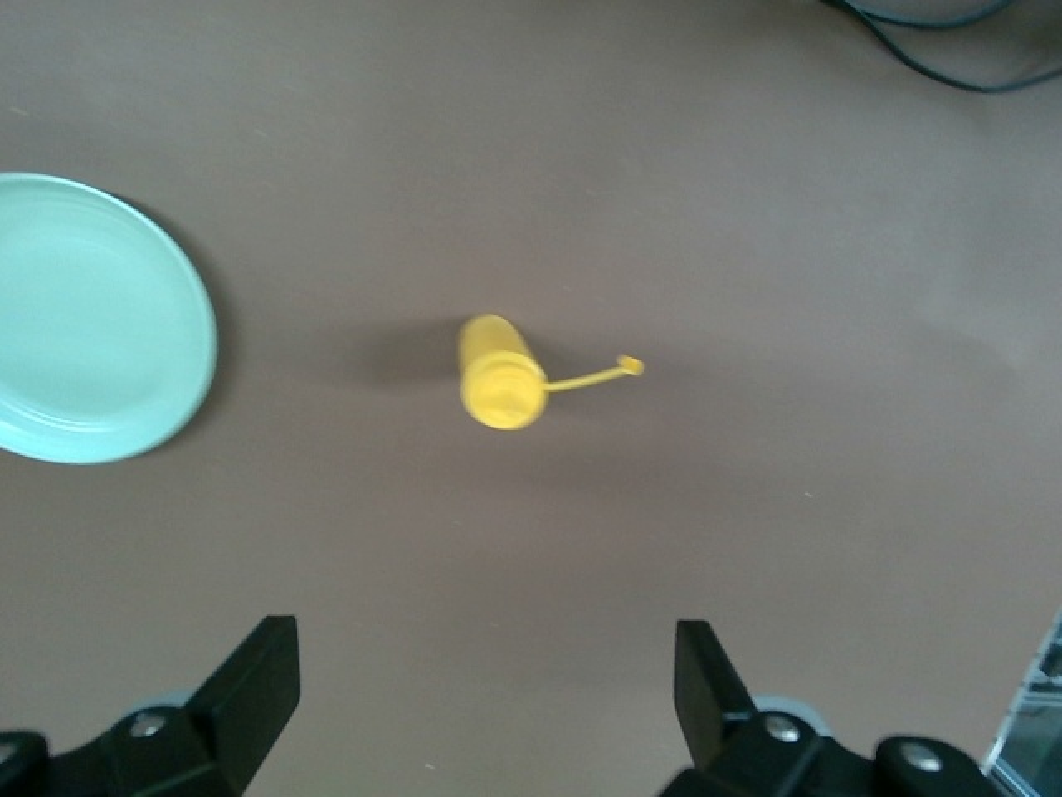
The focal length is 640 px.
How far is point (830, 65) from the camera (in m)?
0.484
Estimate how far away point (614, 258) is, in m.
0.501
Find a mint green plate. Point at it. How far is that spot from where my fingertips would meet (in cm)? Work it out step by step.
Where the fingertips would meet: pixel (492, 635), depth ~ 16.4 cm
Mint green plate: pixel (108, 332), depth ~ 45.6 cm
Forward = object depth - fingertip depth = 45.6 - 16.4 = 29.2 cm
Right of the fingertips ~ -29.5 cm
Down from the fingertips ~ -10.9 cm
Distance = sqrt(forward**2 + right**2 + down**2) = sqrt(29.2**2 + (-29.5)**2 + (-10.9)**2) = 42.9 cm
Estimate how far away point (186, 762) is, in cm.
9.7
